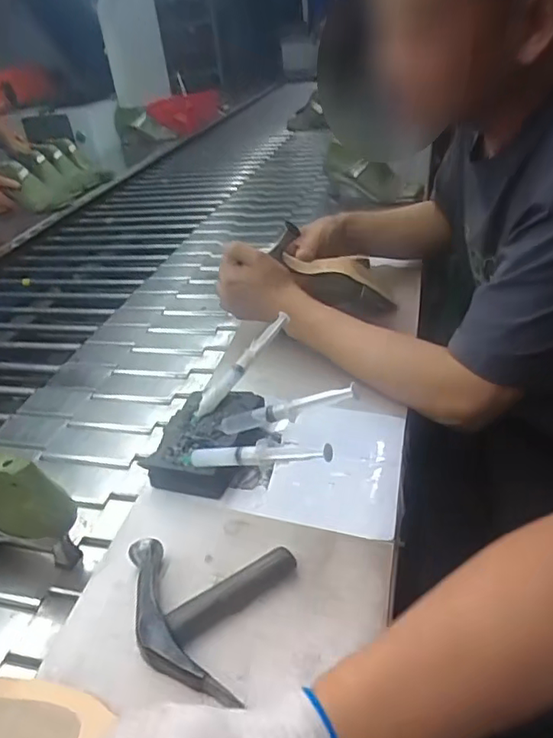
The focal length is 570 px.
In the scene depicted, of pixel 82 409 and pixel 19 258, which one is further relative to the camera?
pixel 19 258

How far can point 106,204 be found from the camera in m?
1.755

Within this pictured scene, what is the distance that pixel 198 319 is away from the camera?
3.311ft

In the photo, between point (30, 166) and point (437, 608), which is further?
point (30, 166)

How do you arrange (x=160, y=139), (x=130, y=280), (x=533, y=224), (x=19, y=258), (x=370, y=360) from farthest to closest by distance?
(x=160, y=139) > (x=19, y=258) > (x=130, y=280) > (x=370, y=360) > (x=533, y=224)

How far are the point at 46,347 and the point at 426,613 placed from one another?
82.0cm

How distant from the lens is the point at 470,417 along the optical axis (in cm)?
59.1

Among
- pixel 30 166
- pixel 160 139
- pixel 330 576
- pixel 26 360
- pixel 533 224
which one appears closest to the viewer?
pixel 330 576

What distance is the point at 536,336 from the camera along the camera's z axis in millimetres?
547

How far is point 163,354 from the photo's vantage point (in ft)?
3.021

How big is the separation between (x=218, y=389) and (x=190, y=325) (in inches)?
16.19

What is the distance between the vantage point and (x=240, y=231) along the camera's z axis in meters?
1.417

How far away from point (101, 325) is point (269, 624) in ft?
2.399

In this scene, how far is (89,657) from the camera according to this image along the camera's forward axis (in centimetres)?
42.9

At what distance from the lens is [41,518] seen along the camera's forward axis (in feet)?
1.698

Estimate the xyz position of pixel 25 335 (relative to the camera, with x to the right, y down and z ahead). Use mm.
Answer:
(-457, -61, 1032)

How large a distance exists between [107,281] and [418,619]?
103.2cm

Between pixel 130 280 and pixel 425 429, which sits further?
pixel 130 280

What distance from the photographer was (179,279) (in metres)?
1.159

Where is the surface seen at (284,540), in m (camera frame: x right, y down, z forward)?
(0.007, 0.151, 0.498)

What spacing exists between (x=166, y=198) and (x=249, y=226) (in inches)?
20.34

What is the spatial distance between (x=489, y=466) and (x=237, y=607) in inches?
18.37

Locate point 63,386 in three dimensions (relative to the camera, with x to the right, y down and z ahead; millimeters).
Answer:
(-326, 28, 868)
